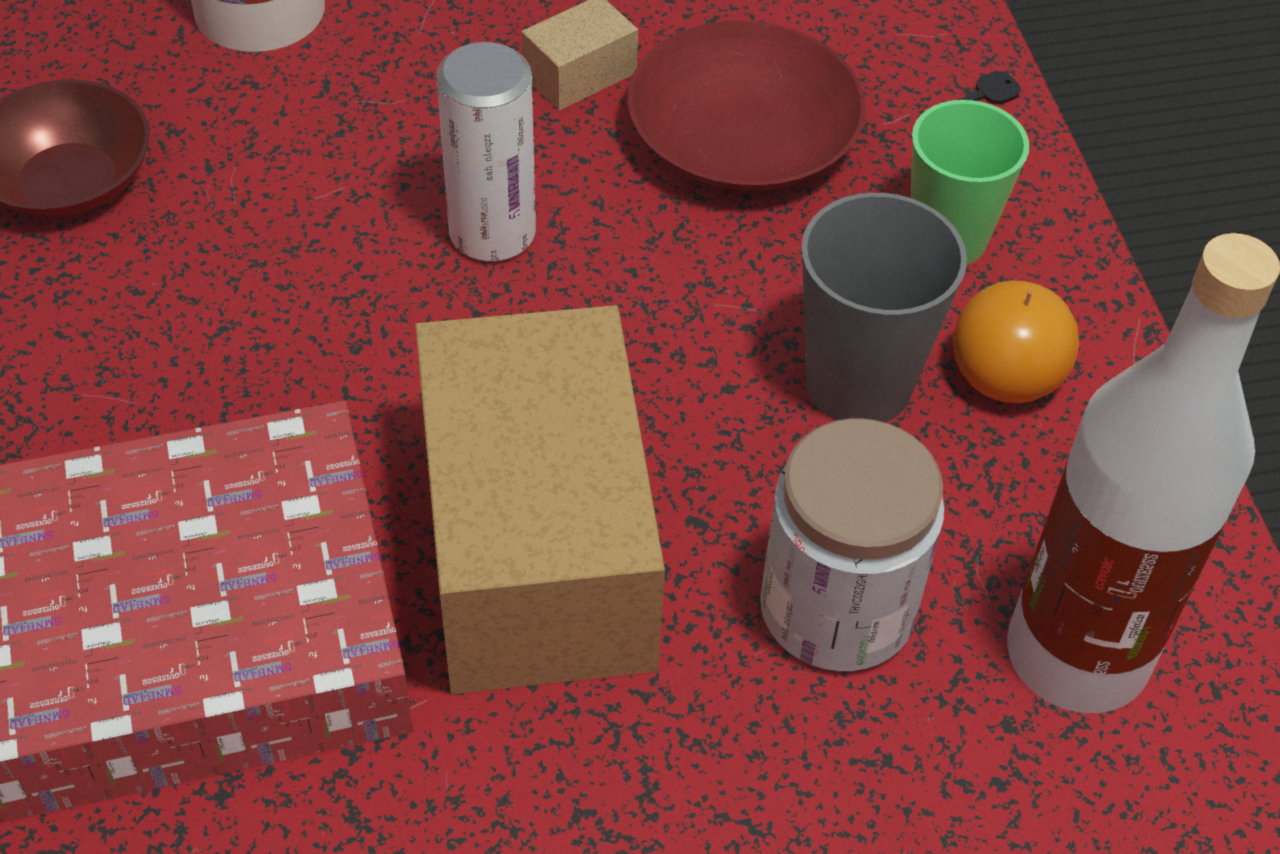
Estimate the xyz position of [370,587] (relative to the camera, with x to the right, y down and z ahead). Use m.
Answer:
(-0.133, 0.079, 0.921)

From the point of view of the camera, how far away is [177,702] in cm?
88.0

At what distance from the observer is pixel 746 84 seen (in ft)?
4.023

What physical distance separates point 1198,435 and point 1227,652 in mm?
233

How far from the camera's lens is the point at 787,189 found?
1.178 m

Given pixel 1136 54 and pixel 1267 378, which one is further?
pixel 1136 54

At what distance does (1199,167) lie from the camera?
247.7cm

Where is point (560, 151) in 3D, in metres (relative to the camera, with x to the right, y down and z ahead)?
(-0.051, -0.176, 1.193)

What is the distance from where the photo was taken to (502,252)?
44.25 inches

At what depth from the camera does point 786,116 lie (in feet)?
3.978

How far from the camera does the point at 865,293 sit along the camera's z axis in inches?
42.09

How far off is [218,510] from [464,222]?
0.255 metres

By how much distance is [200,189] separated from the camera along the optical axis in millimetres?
1165

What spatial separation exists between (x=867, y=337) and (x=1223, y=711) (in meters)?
0.266

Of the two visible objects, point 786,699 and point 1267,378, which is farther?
point 1267,378

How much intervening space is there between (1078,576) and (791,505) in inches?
5.45

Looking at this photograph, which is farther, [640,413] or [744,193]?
[744,193]
